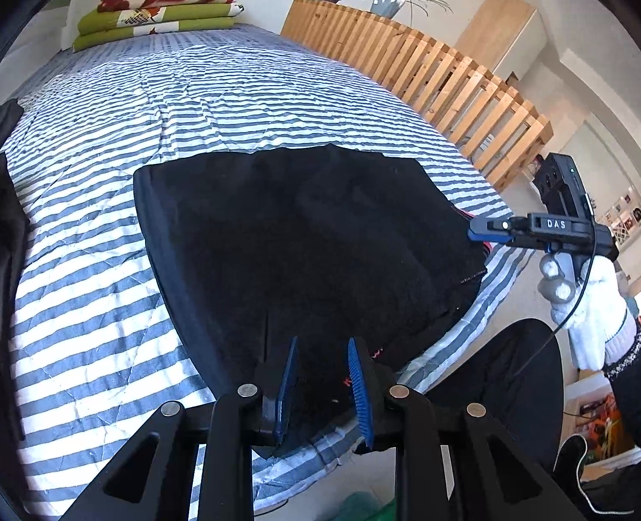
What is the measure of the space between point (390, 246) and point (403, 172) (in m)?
0.136

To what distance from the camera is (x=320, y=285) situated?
0.175 m

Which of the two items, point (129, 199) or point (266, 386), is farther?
point (129, 199)

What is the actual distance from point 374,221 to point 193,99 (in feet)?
0.995

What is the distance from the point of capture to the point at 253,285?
15.7 cm

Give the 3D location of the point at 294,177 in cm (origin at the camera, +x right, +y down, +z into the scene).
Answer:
(-2.4, -7.6, 22.5)

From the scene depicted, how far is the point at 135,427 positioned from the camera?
90 millimetres

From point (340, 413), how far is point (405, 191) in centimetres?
23.6

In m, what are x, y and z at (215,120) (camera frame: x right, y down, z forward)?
(-0.127, -0.171, 0.260)

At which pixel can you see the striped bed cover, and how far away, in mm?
(112, 205), 156 mm

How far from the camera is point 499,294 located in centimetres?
24.6

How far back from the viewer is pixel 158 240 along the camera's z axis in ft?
0.476

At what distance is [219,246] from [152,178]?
8.2 centimetres

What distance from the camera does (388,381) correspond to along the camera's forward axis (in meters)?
0.076

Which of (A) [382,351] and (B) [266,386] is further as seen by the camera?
(A) [382,351]

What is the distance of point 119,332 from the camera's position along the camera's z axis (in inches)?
4.55

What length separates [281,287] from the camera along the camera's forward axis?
16.3cm

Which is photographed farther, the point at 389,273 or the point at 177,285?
the point at 389,273

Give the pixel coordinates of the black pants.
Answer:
(304, 247)
